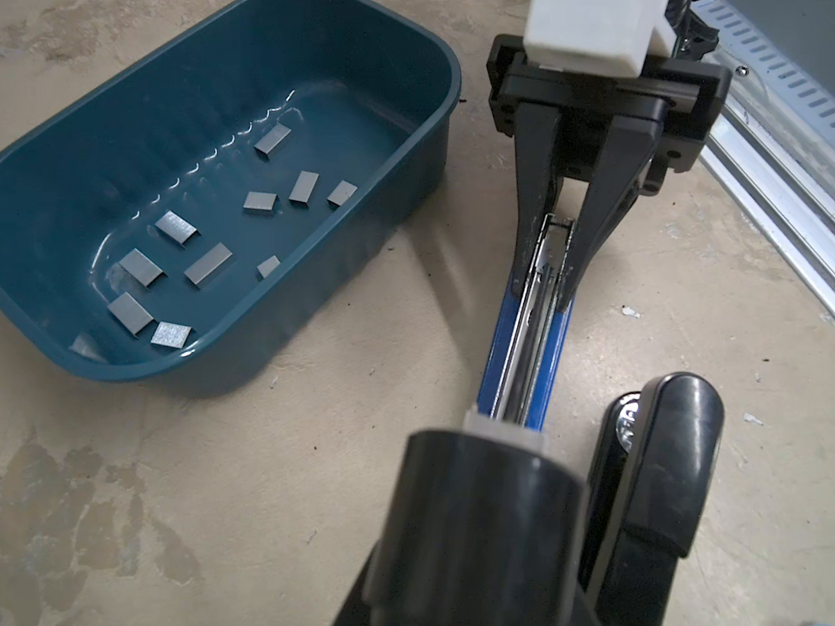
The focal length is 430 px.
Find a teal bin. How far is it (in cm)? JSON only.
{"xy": [305, 58], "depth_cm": 31.3}
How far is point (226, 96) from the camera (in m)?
0.290
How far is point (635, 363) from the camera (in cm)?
24.2
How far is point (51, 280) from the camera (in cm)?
23.0
